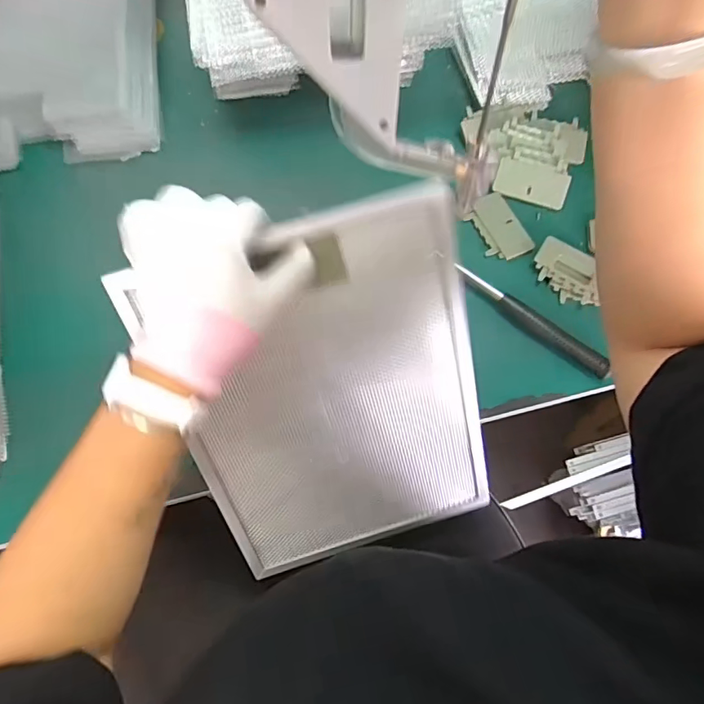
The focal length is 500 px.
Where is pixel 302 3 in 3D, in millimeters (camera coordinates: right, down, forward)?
(-20, -138, 199)

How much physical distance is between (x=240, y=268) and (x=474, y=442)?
0.942ft

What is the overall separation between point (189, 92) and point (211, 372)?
18.92 inches

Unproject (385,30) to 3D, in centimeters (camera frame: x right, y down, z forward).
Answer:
(1.4, -13.4, 20.9)

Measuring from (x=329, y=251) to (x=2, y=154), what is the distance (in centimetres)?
46.4

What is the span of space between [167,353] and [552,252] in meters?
0.43

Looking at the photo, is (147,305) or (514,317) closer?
(147,305)

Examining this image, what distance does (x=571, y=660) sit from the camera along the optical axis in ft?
0.77

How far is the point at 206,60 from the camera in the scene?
0.50m

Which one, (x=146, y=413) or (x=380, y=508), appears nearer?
(x=146, y=413)

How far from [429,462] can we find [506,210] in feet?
1.00

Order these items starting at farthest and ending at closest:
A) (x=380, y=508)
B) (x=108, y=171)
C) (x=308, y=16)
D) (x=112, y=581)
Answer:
(x=108, y=171) > (x=380, y=508) > (x=112, y=581) > (x=308, y=16)

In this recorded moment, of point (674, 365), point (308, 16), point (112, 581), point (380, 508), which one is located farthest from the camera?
point (380, 508)

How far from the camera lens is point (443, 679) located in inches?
9.49

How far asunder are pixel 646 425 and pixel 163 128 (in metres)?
0.61

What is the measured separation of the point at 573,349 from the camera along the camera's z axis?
52.4 cm

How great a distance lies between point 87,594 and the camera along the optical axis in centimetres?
30.2

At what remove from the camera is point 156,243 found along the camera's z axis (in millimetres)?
334

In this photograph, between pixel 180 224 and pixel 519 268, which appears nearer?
pixel 180 224

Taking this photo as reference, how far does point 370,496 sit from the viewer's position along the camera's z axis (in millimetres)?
530

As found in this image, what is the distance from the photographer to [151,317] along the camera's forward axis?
336 mm

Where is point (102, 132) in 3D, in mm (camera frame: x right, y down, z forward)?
(-285, -250, 570)

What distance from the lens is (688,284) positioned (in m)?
0.25
